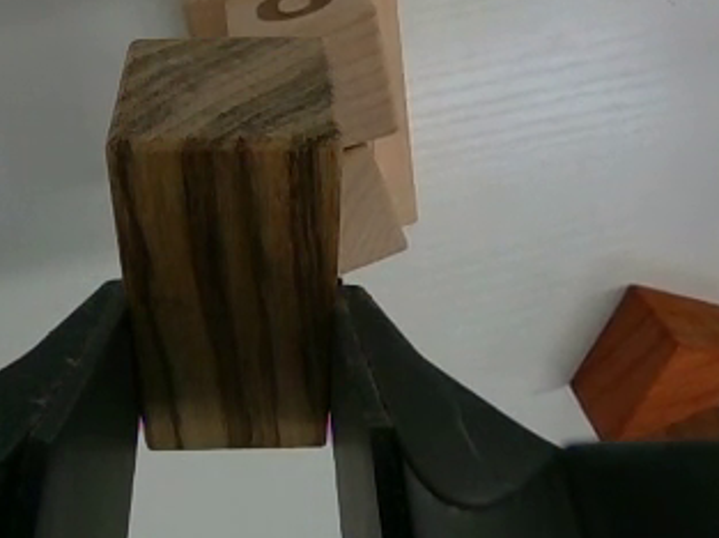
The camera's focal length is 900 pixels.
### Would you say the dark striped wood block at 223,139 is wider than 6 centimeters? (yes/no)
No.

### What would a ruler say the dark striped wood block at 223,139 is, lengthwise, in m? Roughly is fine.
0.06 meters.

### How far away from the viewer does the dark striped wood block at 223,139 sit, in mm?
116 millimeters.

